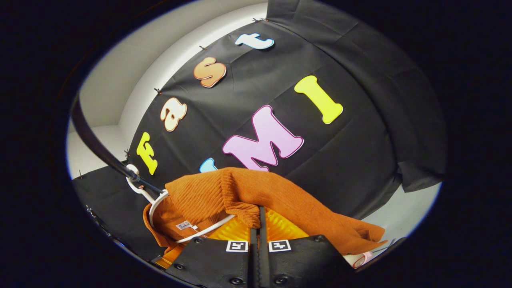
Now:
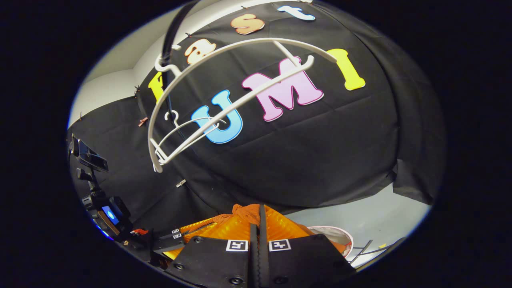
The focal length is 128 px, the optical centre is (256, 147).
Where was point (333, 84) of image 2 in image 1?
[311, 123]
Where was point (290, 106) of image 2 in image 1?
[274, 162]
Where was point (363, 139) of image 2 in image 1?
[357, 165]
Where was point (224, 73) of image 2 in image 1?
[203, 140]
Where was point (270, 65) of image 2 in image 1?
[244, 122]
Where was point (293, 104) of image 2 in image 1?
[276, 160]
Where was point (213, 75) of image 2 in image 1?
[193, 143]
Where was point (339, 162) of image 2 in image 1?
[341, 195]
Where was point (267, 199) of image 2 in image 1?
hidden
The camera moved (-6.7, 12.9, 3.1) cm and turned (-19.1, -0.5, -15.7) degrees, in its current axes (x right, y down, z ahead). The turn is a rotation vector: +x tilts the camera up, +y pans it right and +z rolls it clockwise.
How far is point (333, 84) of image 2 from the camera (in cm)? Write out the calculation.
In image 1: (311, 123)
Lens distortion: too large to triangulate
Depth by eye ≈ 49.1 cm
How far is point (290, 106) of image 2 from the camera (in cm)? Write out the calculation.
In image 1: (274, 162)
Lens distortion: too large to triangulate
Depth by eye ≈ 58.9 cm
